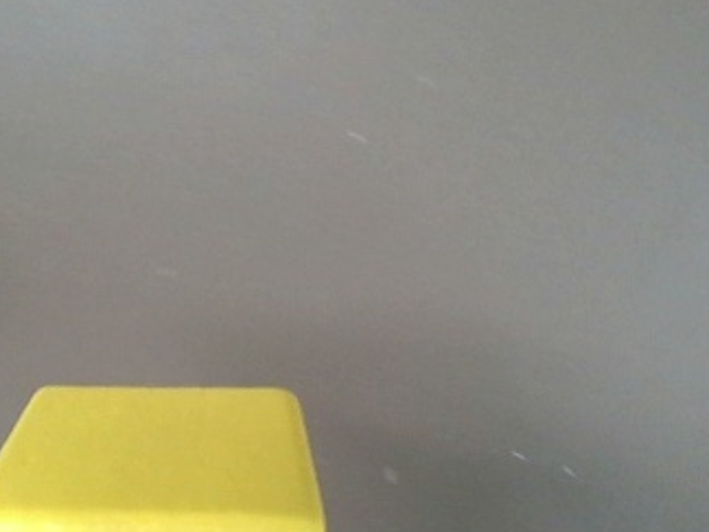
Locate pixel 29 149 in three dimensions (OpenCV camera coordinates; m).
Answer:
(-0.134, -0.048, 0.335)

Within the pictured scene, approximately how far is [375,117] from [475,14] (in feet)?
0.178

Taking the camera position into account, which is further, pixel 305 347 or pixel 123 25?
pixel 305 347

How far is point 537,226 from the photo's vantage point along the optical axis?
35.3 cm

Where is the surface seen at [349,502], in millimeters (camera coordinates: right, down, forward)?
(-3, 102, 368)

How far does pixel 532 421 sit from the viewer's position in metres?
0.366

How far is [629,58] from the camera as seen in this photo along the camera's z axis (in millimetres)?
344

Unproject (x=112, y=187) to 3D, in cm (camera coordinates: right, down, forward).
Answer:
(-10.0, -3.3, 34.0)

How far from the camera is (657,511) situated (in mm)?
376

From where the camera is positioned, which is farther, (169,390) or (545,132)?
(545,132)

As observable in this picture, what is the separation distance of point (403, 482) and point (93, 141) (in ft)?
0.638

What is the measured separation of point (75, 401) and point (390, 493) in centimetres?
23.3

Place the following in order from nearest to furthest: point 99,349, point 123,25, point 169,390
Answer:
point 169,390
point 123,25
point 99,349

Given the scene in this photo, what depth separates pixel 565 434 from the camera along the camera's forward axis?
368 millimetres

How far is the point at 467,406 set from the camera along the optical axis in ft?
1.194

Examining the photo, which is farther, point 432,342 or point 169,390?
point 432,342

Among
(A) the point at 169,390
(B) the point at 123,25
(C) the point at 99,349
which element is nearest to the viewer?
(A) the point at 169,390

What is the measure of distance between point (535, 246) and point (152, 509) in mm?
261

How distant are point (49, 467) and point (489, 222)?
0.250 metres

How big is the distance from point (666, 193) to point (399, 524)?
17.4cm

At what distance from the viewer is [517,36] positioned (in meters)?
0.340

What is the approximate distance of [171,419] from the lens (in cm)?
15.1

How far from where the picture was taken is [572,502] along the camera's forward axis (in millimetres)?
374
